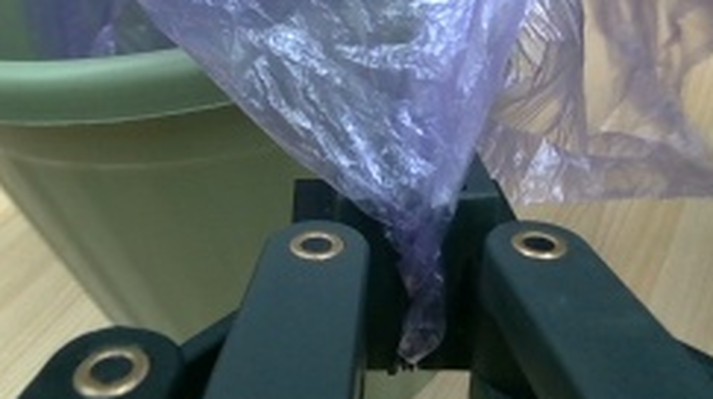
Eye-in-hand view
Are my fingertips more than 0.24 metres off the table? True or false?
False
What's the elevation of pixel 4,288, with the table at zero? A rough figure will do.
0.00 metres
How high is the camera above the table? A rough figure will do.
0.25 metres
